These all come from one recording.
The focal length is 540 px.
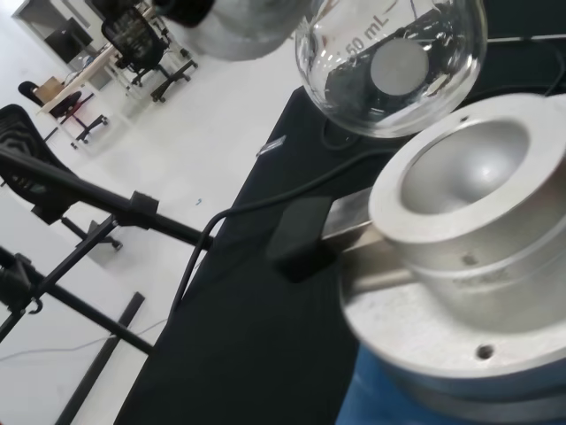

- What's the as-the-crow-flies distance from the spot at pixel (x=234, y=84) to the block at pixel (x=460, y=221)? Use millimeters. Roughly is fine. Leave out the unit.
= 4000
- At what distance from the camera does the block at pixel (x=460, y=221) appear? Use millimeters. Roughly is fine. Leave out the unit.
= 179
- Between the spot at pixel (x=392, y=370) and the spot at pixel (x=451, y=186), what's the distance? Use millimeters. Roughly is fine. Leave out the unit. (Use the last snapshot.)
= 76
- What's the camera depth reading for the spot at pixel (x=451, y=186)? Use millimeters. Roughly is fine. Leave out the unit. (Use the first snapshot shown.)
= 215
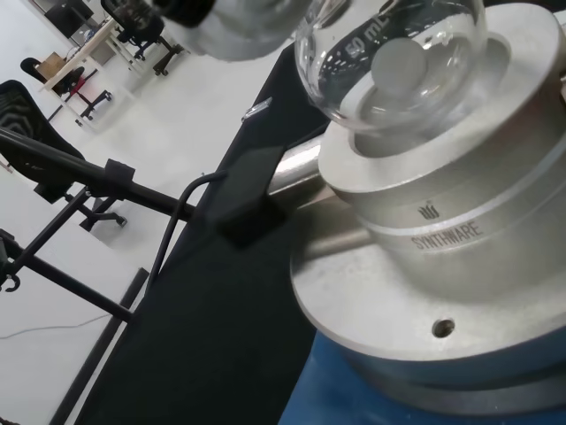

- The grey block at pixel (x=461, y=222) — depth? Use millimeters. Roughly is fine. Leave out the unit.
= 142
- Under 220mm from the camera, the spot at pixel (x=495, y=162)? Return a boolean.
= True
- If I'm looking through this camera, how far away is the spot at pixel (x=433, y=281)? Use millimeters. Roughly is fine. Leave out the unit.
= 147
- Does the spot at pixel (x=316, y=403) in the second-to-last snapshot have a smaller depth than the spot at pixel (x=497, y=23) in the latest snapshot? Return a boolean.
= False
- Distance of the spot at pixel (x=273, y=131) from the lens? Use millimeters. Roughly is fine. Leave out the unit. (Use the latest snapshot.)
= 567
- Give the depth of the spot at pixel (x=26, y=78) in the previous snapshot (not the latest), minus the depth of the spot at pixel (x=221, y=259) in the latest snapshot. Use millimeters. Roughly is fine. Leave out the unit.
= 5163
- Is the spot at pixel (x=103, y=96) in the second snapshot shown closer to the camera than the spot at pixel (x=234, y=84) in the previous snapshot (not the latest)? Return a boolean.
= False
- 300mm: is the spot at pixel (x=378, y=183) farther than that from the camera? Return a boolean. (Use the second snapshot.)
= False
